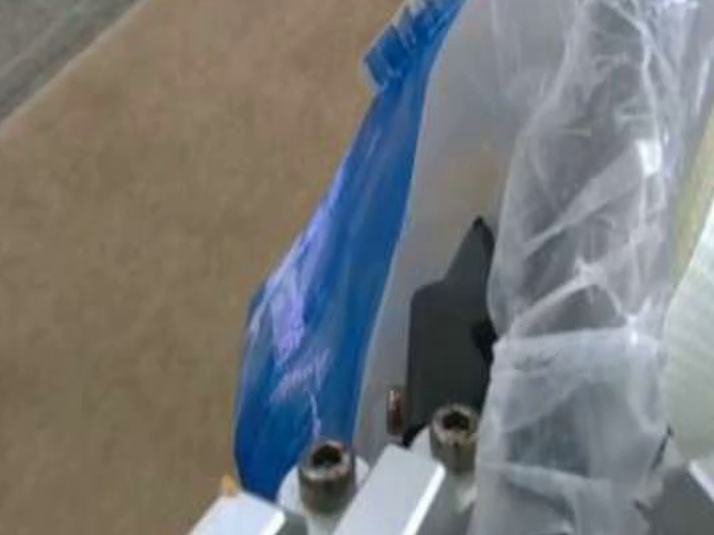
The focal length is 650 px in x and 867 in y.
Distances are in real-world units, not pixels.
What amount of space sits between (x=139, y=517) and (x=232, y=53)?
0.333m

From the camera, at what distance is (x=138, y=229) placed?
0.537m

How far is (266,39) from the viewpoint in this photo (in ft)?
2.136

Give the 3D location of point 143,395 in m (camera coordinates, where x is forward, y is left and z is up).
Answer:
(0.484, 0.149, -0.068)

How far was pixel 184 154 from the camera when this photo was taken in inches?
22.66

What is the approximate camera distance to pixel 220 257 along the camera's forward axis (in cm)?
54.1

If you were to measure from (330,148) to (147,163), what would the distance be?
156mm

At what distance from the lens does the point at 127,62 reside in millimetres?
602

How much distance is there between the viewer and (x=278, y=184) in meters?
0.582

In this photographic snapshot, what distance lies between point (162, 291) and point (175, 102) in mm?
145

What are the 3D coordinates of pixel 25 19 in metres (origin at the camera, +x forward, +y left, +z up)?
(0.607, 0.285, 0.163)

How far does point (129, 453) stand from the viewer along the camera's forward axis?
0.465 metres

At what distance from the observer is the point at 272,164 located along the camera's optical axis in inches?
23.17

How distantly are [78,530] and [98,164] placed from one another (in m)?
0.224

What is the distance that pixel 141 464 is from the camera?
464mm

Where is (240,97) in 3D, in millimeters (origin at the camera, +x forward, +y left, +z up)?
(612, 103, 117)
